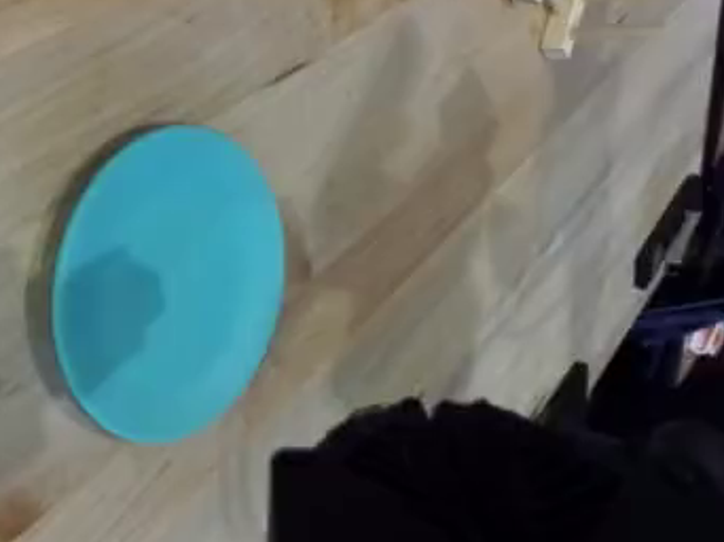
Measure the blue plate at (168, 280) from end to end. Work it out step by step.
Physical span ~ 11.4 cm
Edge pixels: (168, 125), (168, 441)
Span in the image = 441 - 125 = 316 px
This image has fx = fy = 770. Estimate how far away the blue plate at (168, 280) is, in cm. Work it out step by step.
Depth = focal length * physical span / span in the image = 770 * 11.4 / 316 = 27.8 cm
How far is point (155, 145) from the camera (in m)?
0.256
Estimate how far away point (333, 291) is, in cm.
37.2
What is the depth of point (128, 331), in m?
0.270
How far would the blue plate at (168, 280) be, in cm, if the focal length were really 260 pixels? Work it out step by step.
Depth = focal length * physical span / span in the image = 260 * 11.4 / 316 = 9.4 cm
